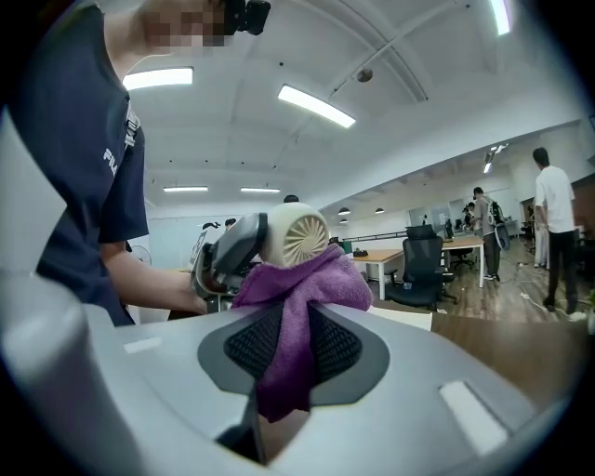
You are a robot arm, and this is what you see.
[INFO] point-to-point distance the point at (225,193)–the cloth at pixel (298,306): 6.01 m
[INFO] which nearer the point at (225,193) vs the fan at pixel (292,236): the fan at pixel (292,236)
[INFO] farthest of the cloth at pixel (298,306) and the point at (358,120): the point at (358,120)
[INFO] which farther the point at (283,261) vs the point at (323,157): the point at (323,157)
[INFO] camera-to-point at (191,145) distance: 2.74 m
